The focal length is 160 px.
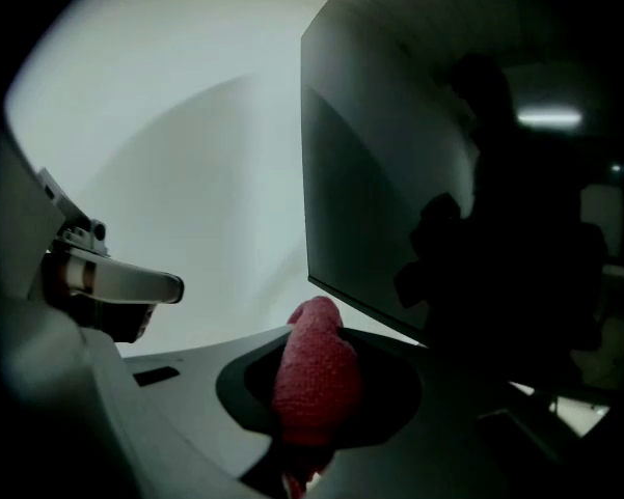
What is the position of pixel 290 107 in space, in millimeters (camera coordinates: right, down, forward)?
(-77, -463, 404)

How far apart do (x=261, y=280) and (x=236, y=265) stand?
3.56 inches

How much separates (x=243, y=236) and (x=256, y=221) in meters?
0.057

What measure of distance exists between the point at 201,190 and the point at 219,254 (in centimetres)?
17.6

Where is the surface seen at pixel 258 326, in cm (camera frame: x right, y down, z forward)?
(-18.2, 25.6, 48.4)

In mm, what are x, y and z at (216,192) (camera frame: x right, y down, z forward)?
(-253, -149, 366)

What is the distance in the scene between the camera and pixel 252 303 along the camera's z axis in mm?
464

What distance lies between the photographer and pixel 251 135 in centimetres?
37.6

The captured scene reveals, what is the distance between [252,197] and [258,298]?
0.304 metres

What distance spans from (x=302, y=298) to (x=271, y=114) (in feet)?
2.028

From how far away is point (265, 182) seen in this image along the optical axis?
42.8cm

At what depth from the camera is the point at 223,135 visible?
0.340m

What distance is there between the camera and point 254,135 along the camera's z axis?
14.98 inches

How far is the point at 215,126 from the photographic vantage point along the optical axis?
1.057 feet

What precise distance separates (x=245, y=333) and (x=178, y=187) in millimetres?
473

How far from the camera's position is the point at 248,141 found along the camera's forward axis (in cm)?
37.7

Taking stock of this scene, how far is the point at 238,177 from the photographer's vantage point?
389mm

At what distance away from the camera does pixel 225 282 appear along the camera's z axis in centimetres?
41.6
